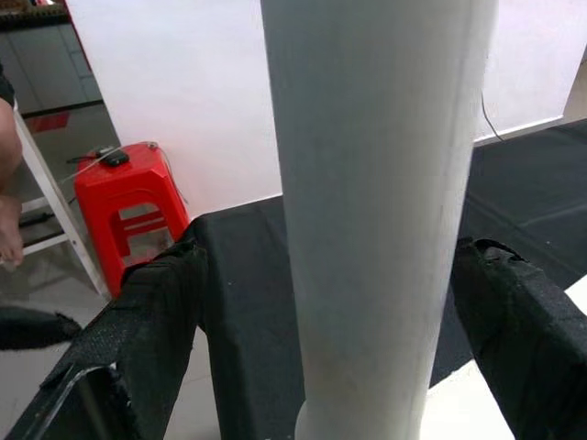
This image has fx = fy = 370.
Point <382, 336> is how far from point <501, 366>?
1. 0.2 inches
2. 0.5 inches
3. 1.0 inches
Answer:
3
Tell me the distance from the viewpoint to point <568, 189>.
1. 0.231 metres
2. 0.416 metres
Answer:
2
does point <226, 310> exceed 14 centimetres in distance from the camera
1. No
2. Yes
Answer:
2
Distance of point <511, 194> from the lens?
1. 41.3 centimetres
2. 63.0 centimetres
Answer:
1
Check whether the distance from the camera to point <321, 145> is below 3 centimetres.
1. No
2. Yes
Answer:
1
